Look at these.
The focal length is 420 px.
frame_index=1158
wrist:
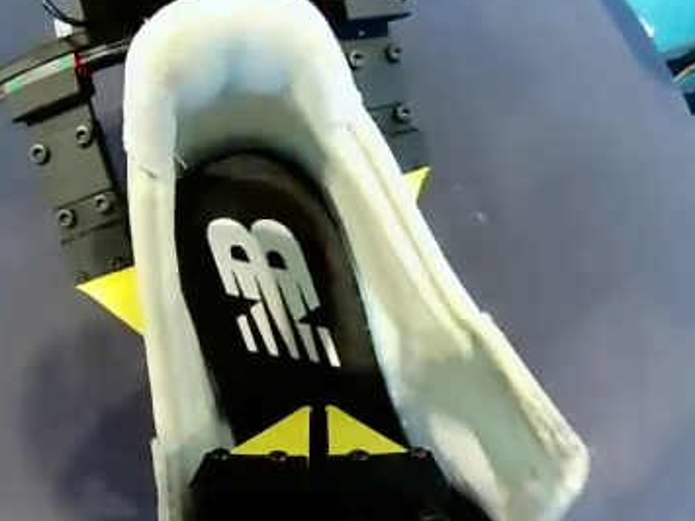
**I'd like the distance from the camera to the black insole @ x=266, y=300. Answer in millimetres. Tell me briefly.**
The black insole @ x=266, y=300 sits 132 millimeters from the camera.

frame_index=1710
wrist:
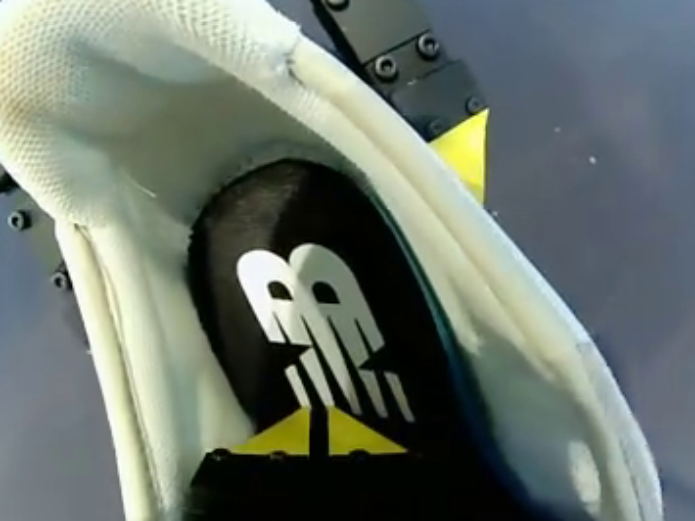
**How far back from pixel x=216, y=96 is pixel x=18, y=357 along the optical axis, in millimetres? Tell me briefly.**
The range offset of pixel x=18, y=357 beyond pixel x=216, y=96 is 97 millimeters.

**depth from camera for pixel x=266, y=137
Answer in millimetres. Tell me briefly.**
Measured from the camera, pixel x=266, y=137 is 86 millimeters away.

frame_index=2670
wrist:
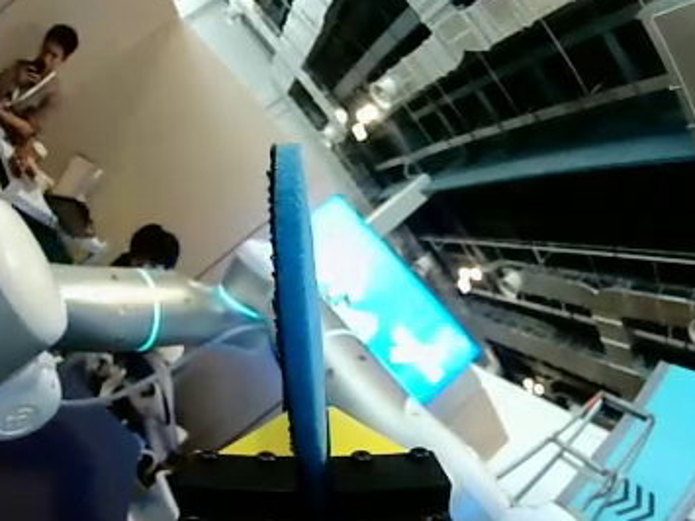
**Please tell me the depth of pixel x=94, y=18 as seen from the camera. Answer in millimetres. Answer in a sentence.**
By my estimate, pixel x=94, y=18 is 1734 millimeters from the camera.

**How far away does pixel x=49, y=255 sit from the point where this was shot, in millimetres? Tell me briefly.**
Measured from the camera, pixel x=49, y=255 is 1607 millimeters away.

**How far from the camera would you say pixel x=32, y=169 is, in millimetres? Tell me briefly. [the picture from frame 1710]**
The camera depth at pixel x=32, y=169 is 49 millimeters.

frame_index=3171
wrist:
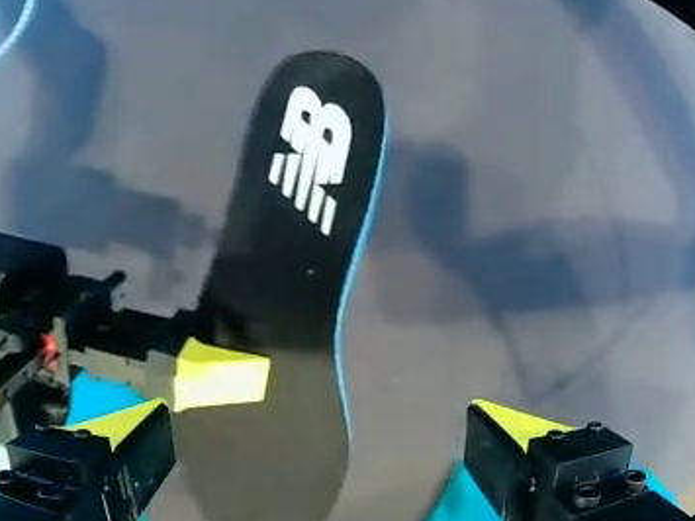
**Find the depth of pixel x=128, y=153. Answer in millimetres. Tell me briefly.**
Pixel x=128, y=153 has a depth from the camera of 398 millimeters.

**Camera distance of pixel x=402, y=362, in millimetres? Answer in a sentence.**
By my estimate, pixel x=402, y=362 is 444 millimeters from the camera.

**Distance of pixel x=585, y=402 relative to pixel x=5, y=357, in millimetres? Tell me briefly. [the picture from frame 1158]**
The distance separating pixel x=5, y=357 and pixel x=585, y=402 is roughly 303 millimeters.

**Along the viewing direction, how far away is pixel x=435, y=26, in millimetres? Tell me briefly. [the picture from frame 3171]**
Looking through the camera, pixel x=435, y=26 is about 373 millimeters away.

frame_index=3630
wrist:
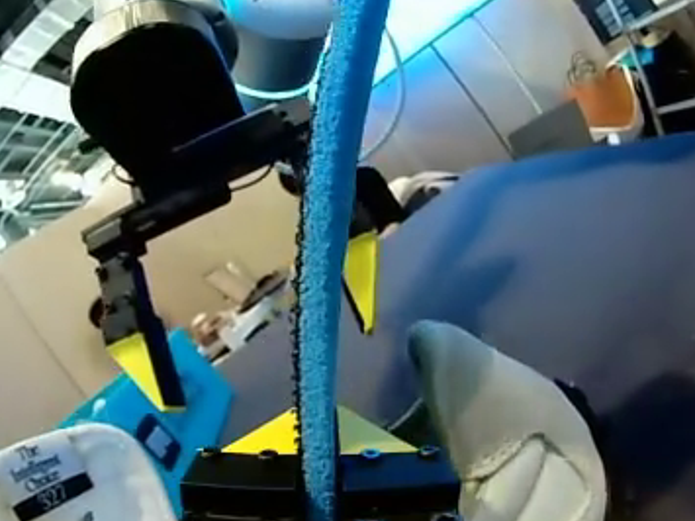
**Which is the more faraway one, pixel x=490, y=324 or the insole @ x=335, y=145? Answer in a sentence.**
Of the two, pixel x=490, y=324 and the insole @ x=335, y=145, the farther is pixel x=490, y=324.

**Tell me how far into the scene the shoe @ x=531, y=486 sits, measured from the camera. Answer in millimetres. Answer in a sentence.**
In this image, the depth of the shoe @ x=531, y=486 is roughly 83 millimeters.

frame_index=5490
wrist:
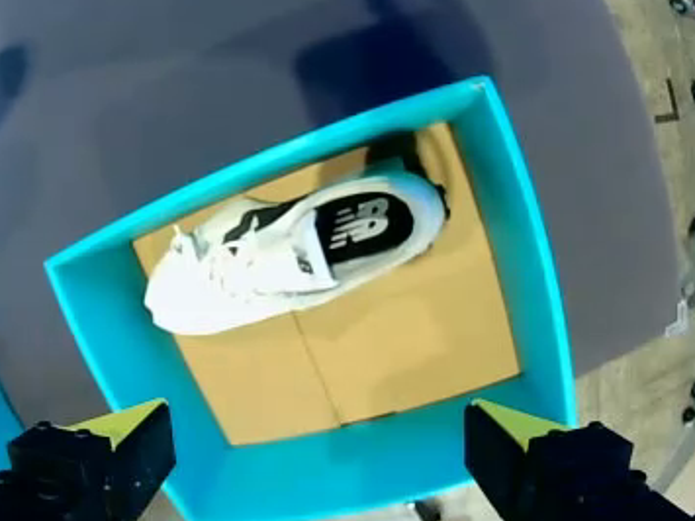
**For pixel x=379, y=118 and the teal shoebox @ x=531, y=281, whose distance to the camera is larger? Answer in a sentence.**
Between pixel x=379, y=118 and the teal shoebox @ x=531, y=281, the greater distance from the camera belongs to the teal shoebox @ x=531, y=281.

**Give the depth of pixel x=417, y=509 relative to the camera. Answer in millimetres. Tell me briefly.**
In camera coordinates, pixel x=417, y=509 has a depth of 1295 millimeters.

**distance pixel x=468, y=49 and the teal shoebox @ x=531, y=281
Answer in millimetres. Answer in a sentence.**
Measured point to point, pixel x=468, y=49 and the teal shoebox @ x=531, y=281 are 231 millimeters apart.

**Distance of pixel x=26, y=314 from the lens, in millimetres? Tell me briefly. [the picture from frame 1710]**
Pixel x=26, y=314 lies at roughly 166 millimeters from the camera.

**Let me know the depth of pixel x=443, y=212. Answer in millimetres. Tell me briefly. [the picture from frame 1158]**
The picture puts pixel x=443, y=212 at a depth of 196 millimeters.

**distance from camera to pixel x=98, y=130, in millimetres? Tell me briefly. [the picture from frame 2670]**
The range from the camera to pixel x=98, y=130 is 1935 millimeters.

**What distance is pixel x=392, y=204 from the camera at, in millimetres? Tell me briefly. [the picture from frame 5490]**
The camera depth at pixel x=392, y=204 is 347 millimeters.

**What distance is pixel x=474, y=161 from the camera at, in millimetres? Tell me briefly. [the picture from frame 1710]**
Pixel x=474, y=161 sits 91 millimeters from the camera.

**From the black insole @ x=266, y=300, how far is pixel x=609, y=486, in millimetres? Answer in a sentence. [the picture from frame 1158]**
The actual distance between the black insole @ x=266, y=300 and pixel x=609, y=486 is close to 249 millimeters.

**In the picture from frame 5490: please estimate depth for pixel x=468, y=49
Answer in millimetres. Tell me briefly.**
The camera's distance to pixel x=468, y=49 comes out to 359 millimeters.

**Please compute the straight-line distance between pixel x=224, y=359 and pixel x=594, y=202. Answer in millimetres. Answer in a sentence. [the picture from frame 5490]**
Measured in 3D, the distance from pixel x=224, y=359 to pixel x=594, y=202 is 439 millimeters.

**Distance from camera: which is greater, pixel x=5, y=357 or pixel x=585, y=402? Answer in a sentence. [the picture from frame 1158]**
Out of pixel x=5, y=357 and pixel x=585, y=402, the one further from the camera is pixel x=585, y=402.

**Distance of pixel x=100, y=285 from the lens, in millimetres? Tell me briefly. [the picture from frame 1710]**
Pixel x=100, y=285 sits 64 millimeters from the camera.

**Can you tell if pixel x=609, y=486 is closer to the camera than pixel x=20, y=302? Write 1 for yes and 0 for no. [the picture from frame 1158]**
0

